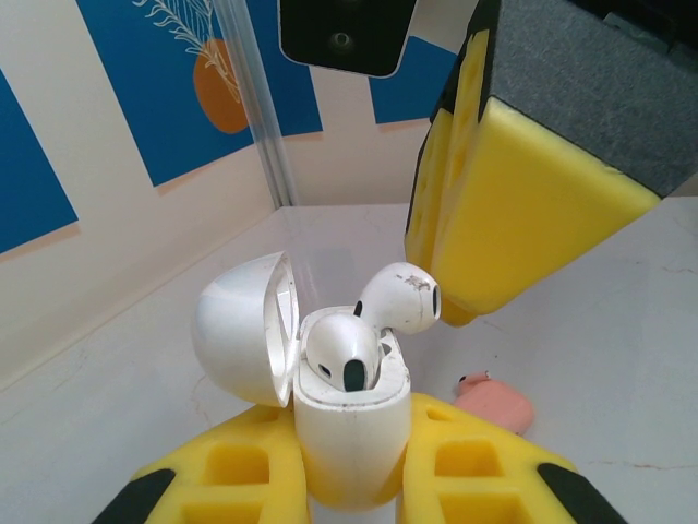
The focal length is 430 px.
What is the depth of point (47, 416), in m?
0.406
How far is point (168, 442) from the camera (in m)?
0.343
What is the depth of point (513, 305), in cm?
41.2
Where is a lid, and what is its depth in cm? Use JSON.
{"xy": [245, 317], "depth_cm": 7.0}
